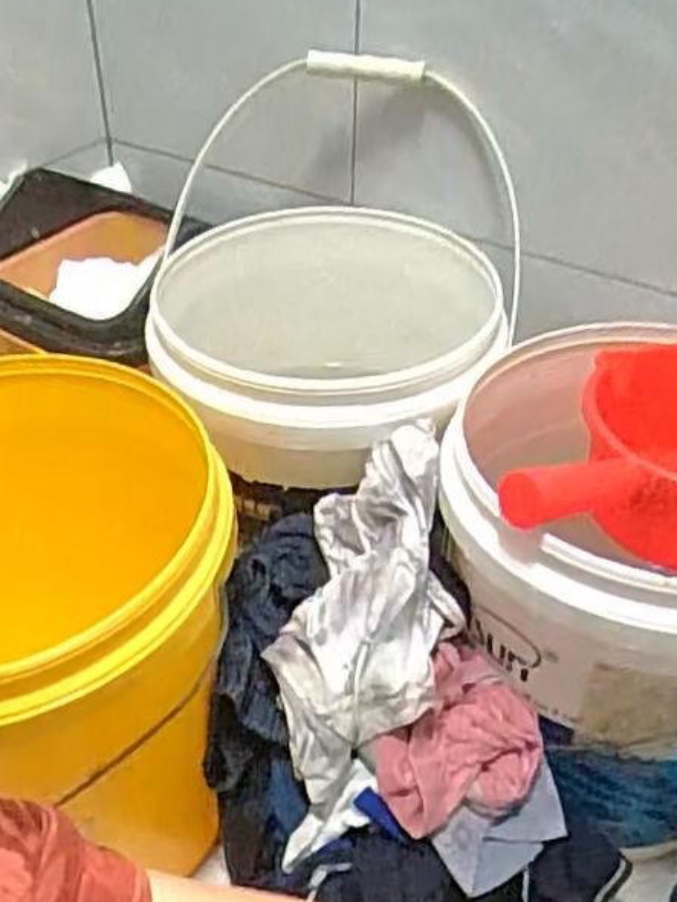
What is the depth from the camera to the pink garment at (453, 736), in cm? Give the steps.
Edges: (517, 690), (393, 815)
Real size parallel to the image plane ~ 12.3 cm
Apparent size = sqrt((517 - 393)**2 + (815 - 690)**2) = 176 px
Focal length ~ 960 px
Distance from the camera = focal length * real size / apparent size = 960 * 12.3 / 176 = 67.1 cm
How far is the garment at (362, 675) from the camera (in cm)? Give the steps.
Edges: (433, 435), (283, 870)
Real size parallel to the image plane ~ 32.4 cm
Apparent size = sqrt((433 - 283)**2 + (870 - 435)**2) = 460 px
Distance from the camera = focal length * real size / apparent size = 960 * 32.4 / 460 = 67.6 cm
